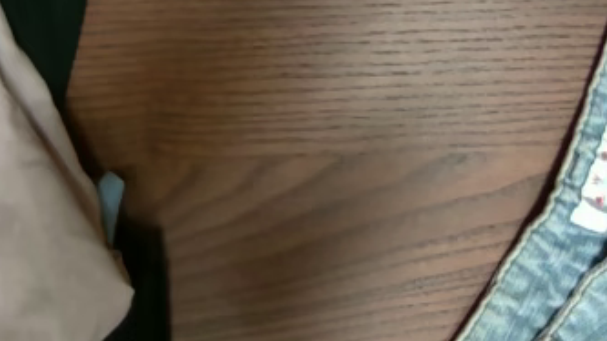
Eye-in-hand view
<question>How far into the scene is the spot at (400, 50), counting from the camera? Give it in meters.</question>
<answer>Looks like 0.255 meters.</answer>
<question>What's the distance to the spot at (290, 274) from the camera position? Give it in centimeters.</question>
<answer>Roughly 27.3 centimeters.</answer>
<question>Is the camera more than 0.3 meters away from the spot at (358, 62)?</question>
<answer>No.</answer>
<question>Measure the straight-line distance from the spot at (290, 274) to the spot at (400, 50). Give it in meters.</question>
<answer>Best guess: 0.112 meters.</answer>
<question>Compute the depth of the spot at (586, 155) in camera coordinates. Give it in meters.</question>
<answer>0.259 meters, roughly.</answer>
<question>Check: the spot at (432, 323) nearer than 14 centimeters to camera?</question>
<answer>No.</answer>
